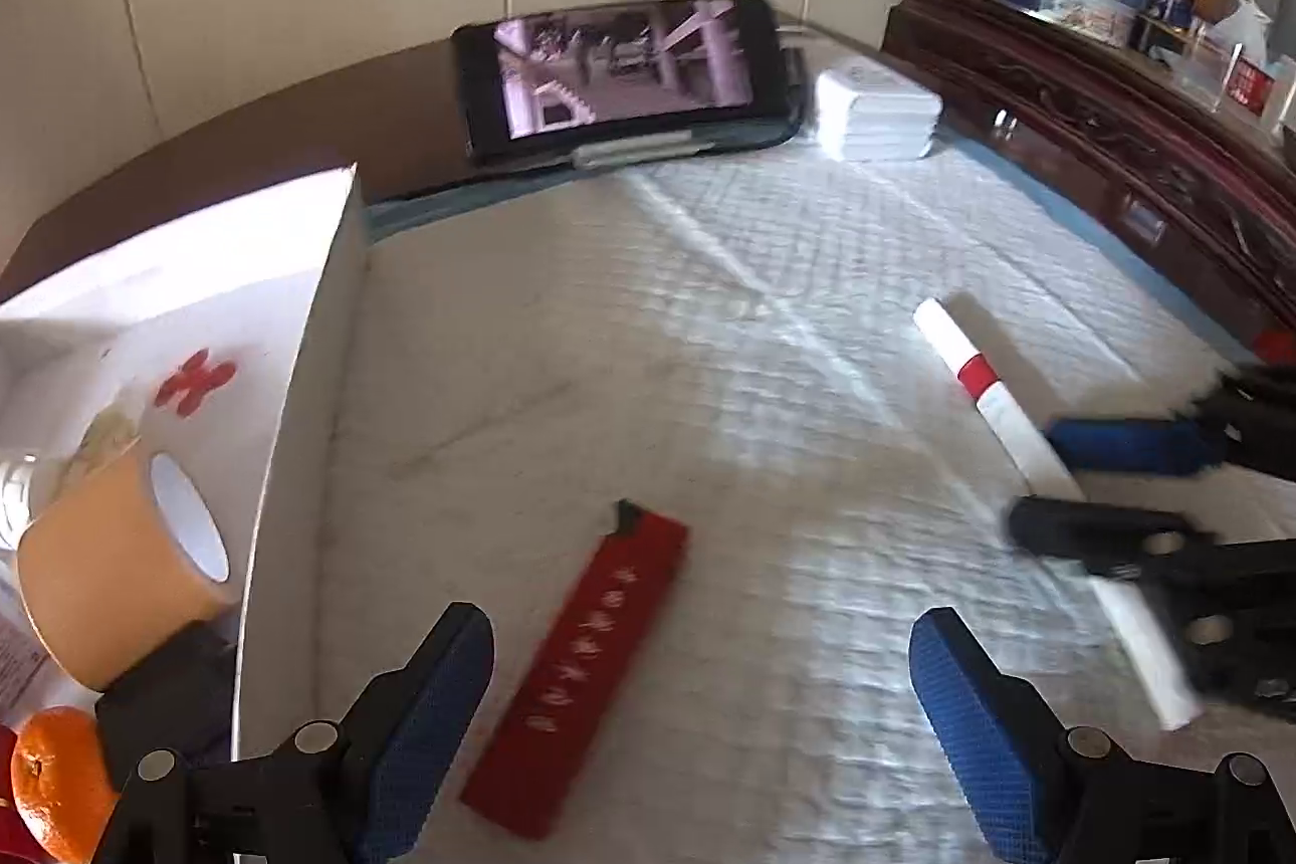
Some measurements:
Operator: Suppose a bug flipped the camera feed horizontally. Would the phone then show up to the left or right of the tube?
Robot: right
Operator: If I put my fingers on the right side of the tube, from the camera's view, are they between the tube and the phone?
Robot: no
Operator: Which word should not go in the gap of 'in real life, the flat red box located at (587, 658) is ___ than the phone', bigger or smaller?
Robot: bigger
